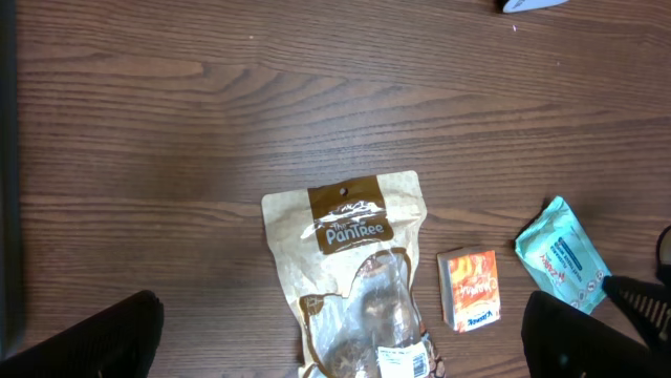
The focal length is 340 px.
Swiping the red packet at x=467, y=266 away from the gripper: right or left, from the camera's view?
Right
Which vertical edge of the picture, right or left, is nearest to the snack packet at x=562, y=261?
Right
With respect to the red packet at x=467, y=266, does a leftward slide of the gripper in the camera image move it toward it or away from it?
Away from it
